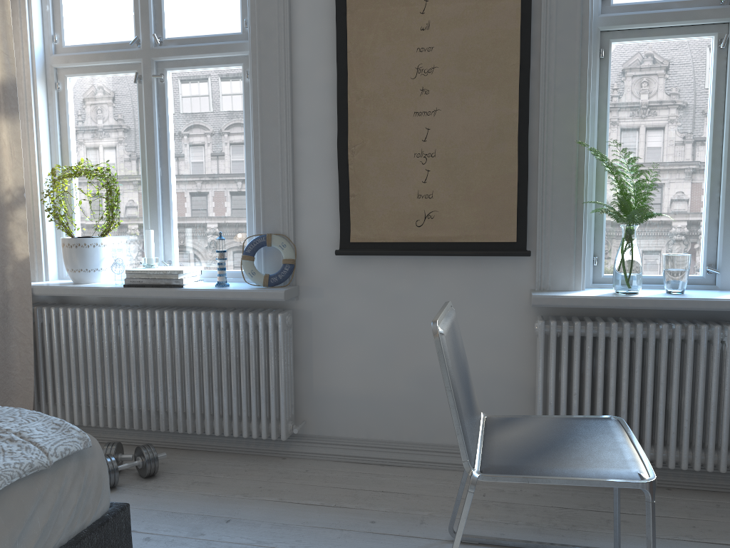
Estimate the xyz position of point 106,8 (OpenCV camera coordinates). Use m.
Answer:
(-1.19, -1.28, 2.92)

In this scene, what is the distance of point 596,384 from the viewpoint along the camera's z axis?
2401 millimetres

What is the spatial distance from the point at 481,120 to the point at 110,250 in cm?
176

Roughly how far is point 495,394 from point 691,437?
73 cm

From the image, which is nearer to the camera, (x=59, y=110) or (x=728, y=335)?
(x=728, y=335)

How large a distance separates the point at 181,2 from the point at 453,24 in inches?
49.6

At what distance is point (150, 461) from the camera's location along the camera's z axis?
253 cm

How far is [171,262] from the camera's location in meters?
2.96

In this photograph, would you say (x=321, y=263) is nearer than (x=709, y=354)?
No

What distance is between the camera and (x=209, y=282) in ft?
9.41

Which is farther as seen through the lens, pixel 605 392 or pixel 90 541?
pixel 605 392

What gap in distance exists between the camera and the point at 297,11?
2.60 meters

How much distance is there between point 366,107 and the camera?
8.34 feet

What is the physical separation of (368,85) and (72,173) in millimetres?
1420

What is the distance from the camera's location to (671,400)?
2314 millimetres

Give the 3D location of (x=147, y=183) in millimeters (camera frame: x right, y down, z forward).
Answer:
(-1006, -473, 2919)

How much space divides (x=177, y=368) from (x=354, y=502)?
3.23 ft

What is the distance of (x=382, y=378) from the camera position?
270 cm

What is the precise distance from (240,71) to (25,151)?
1.08 m

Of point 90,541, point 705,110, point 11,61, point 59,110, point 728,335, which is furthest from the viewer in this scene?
point 59,110

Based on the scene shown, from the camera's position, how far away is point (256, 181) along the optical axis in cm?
270

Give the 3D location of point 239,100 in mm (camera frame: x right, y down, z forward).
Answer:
(-559, -825, 2825)

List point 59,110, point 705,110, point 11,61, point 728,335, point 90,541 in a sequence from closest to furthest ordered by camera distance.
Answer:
point 90,541
point 728,335
point 705,110
point 11,61
point 59,110
